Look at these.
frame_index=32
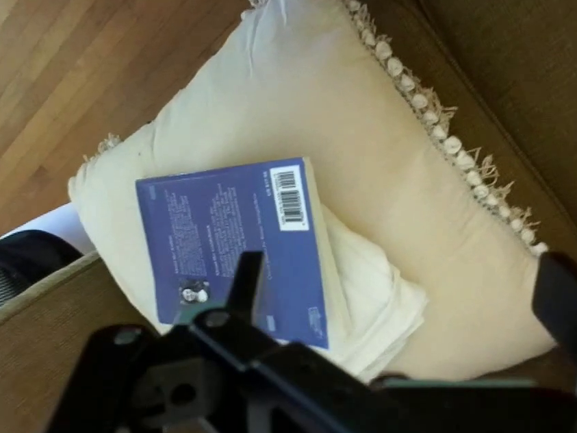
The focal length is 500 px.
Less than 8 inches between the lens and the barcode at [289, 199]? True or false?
false
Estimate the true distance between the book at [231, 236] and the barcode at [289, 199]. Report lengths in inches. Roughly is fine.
approximately 3 inches
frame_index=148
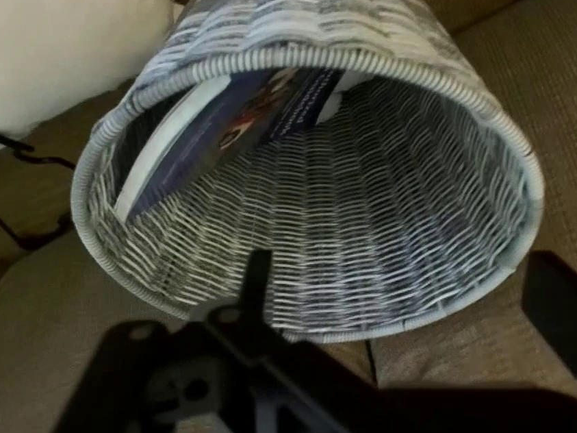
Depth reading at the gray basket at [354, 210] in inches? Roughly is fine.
approximately 18 inches
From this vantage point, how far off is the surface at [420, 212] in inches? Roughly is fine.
approximately 17 inches
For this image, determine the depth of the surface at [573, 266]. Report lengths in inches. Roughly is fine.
approximately 14 inches
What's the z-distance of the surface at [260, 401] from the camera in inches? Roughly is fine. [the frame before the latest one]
approximately 4 inches
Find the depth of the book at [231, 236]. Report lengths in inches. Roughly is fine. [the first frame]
approximately 18 inches
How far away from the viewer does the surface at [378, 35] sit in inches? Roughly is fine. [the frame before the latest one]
approximately 18 inches
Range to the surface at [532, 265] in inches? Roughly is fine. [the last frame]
approximately 6 inches
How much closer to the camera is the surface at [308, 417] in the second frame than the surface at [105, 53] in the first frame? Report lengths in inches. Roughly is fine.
49 inches
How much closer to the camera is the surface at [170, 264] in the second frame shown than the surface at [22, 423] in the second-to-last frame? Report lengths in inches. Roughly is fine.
11 inches
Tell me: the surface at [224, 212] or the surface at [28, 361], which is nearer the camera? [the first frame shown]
the surface at [224, 212]
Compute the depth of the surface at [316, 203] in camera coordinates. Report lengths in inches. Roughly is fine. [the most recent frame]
approximately 19 inches
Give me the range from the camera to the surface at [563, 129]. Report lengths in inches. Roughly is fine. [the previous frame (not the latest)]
approximately 19 inches
